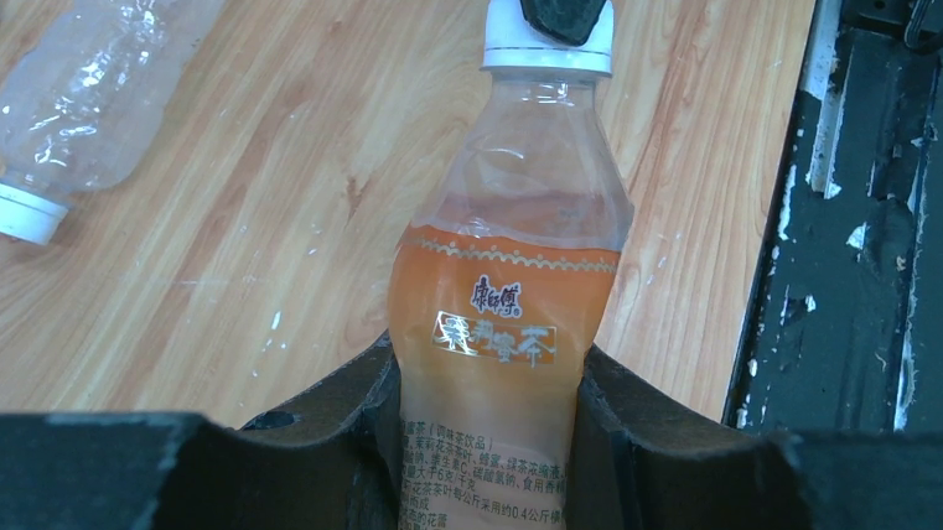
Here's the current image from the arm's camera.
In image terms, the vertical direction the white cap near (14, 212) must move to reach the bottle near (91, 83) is up.
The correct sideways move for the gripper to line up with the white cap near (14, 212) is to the left.
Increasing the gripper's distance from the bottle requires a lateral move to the right.
